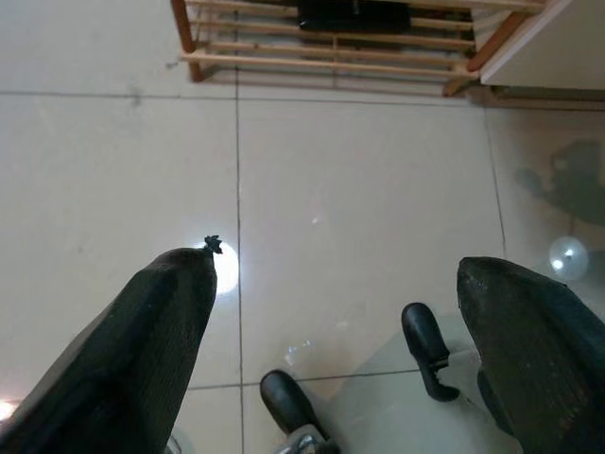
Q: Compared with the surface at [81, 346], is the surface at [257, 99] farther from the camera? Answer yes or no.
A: Yes
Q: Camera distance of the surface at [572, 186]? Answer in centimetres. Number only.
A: 86.4
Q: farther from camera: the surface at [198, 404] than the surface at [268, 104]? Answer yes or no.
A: No
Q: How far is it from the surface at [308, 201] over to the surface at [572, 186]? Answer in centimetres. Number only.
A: 60.6
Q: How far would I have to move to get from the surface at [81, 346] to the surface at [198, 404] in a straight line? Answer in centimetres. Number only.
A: 68.7
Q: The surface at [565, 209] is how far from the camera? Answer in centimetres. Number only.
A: 85.3
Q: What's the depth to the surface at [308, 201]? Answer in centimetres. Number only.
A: 76.0
